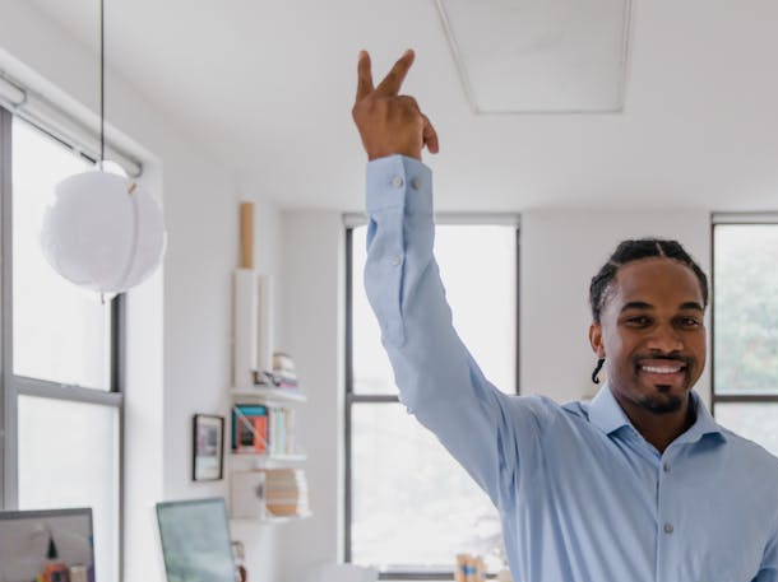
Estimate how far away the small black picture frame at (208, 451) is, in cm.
581.6
